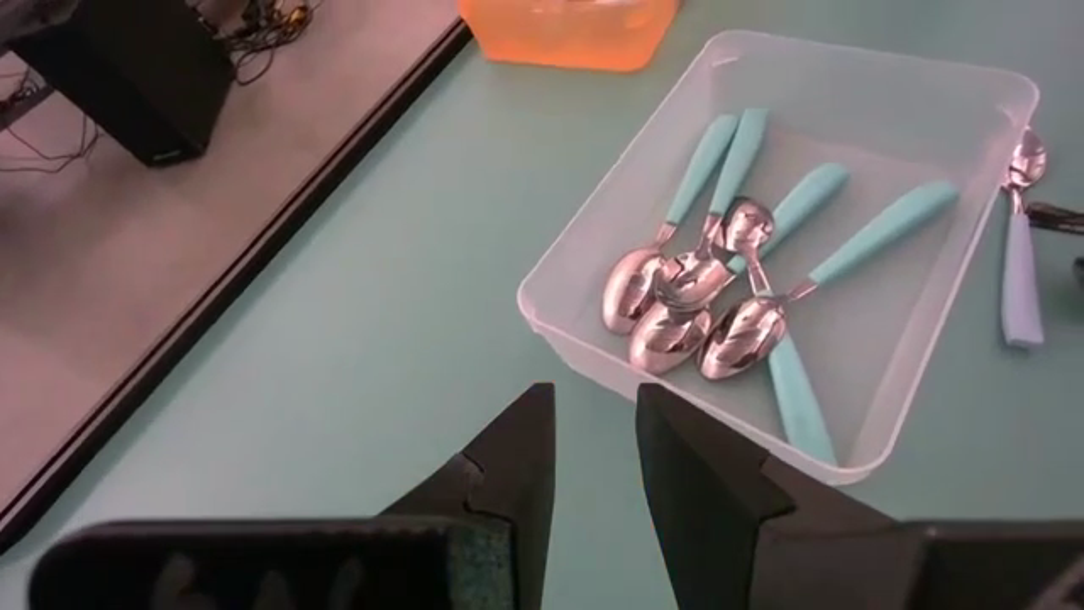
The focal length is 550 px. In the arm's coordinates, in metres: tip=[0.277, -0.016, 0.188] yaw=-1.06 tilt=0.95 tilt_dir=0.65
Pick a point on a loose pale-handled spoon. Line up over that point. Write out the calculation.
Loose pale-handled spoon: pixel (1022, 270)
Where the gripper would land: (646, 567)
Error right in the image ≈ 0.221 m
Error up in the image ≈ 0.139 m
Image right, in the arm's axes = (cos(yaw), sin(yaw)) = (cos(-1.06), sin(-1.06)) = (0.489, -0.872)
Image up, in the arm's axes = (-sin(yaw), cos(yaw)) = (0.872, 0.489)
Move = error right × image right + error up × image up = 0.221 × (0.489, -0.872) + 0.139 × (0.872, 0.489) = (0.229, -0.125) m
New position = tip + move = (0.277, -0.016) + (0.229, -0.125) = (0.506, -0.141) m
Length of the move = √(0.229² + (-0.125)²) = 0.261 m
Lined up before moving (within 0.02 m)? 0.261 ≥ 0.02, so no
